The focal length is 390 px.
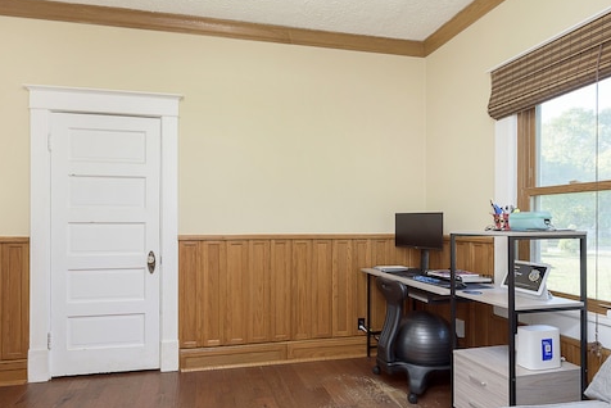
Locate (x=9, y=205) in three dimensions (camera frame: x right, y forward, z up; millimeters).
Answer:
(-2226, 2717, -15)

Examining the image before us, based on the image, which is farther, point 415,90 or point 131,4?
point 415,90

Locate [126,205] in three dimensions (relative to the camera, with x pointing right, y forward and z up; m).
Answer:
(-1.43, 2.96, -0.02)

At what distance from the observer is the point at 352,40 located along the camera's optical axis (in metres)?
3.52

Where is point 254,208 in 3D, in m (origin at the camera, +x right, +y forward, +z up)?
(-0.44, 3.26, -0.04)

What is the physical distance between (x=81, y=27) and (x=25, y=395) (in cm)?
274

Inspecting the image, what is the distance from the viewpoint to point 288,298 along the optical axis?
10.9ft

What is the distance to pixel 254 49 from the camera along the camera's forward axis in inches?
130

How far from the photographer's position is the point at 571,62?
2344 millimetres

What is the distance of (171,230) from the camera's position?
3.02 m

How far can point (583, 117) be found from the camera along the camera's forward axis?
2.39m

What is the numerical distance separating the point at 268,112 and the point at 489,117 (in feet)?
5.61

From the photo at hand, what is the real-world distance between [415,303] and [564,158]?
1.68 metres

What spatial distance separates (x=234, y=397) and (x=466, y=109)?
281 cm

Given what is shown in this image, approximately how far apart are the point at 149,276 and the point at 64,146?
1197 millimetres

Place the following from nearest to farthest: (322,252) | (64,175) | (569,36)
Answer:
(569,36) < (64,175) < (322,252)

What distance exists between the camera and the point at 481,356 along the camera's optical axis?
7.63ft

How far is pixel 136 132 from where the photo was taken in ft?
9.86

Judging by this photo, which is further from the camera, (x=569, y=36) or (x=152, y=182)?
(x=152, y=182)

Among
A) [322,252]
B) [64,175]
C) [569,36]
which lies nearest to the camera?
[569,36]

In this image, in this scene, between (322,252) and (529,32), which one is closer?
(529,32)

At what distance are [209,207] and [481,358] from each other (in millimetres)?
2178

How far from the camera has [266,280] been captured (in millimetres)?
3256
